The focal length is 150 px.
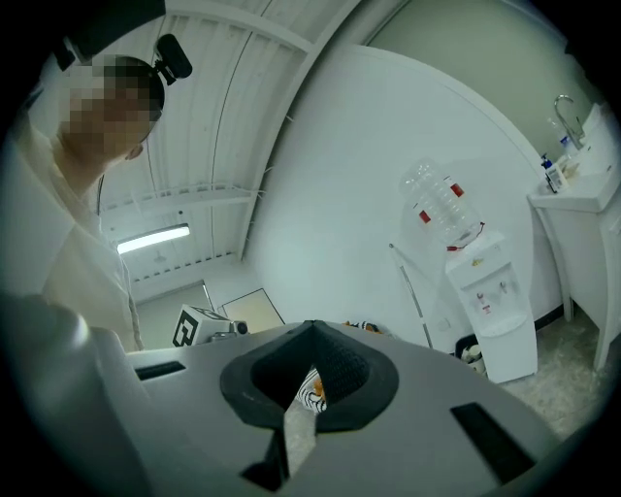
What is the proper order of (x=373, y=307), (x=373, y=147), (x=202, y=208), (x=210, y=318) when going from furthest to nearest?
(x=202, y=208), (x=373, y=307), (x=373, y=147), (x=210, y=318)

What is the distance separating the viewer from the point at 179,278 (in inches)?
98.31

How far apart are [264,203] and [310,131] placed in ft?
4.103

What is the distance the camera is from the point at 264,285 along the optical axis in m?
2.900

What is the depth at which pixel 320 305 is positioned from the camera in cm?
169.8

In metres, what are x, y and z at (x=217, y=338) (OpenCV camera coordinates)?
(-0.119, 0.111, 0.148)

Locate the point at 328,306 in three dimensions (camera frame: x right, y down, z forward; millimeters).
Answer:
(174, 644, 1600)

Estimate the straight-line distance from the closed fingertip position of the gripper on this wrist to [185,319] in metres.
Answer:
0.169

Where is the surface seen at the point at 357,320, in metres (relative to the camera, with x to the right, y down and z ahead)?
(0.439, 0.704, 1.337)

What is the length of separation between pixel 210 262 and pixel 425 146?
4.013m

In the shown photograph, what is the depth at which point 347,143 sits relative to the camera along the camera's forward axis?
0.998 metres

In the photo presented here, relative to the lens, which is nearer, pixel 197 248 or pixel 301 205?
pixel 301 205

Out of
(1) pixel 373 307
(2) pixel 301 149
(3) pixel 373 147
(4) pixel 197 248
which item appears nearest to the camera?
(3) pixel 373 147

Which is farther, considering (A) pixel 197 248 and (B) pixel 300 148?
(A) pixel 197 248

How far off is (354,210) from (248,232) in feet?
7.812

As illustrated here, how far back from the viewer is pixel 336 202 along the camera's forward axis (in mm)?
1223

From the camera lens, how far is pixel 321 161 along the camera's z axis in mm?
1223

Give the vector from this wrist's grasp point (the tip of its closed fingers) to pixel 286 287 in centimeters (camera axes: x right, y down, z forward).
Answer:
(-40.2, 53.6, 209.8)

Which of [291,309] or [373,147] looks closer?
[373,147]

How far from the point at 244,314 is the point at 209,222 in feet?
5.941

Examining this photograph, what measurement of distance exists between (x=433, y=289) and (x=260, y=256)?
260.5 cm

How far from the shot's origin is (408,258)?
90.0cm

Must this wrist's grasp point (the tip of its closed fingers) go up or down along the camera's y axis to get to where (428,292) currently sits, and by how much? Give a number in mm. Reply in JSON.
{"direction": "down", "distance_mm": 241}

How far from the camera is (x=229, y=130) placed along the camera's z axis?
1.213 metres

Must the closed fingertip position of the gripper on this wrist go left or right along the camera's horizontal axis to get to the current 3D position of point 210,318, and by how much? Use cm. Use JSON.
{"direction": "left", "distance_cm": 12.8}

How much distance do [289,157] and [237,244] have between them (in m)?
2.436

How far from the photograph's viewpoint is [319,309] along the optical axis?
1.733 meters
